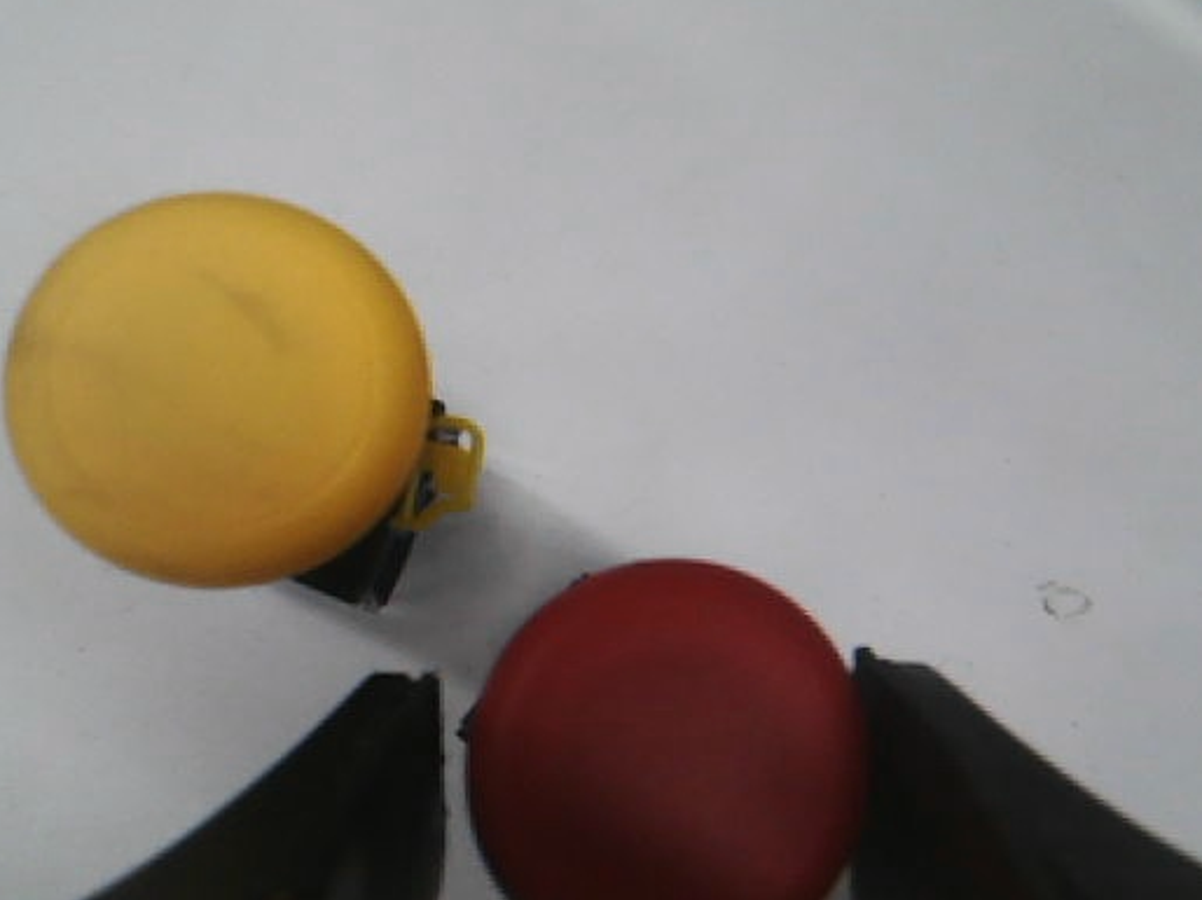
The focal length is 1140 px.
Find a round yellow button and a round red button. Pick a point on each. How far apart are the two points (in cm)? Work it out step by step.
Round yellow button: pixel (220, 386), depth ≈ 10.6 cm
Round red button: pixel (665, 765), depth ≈ 10.5 cm
Offset in the image plane ≈ 5.4 cm
Depth offset = 10.6 - 10.5 = 0.1 cm
Total distance = sqrt(offset in the image plane^2 + depth offset^2) = sqrt(5.4^2 + 0.1^2) = 5.4 cm
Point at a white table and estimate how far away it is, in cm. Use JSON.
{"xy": [873, 253], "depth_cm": 20.1}
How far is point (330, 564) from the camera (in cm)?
14.7
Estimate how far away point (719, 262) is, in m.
0.196
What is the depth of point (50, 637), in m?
0.170
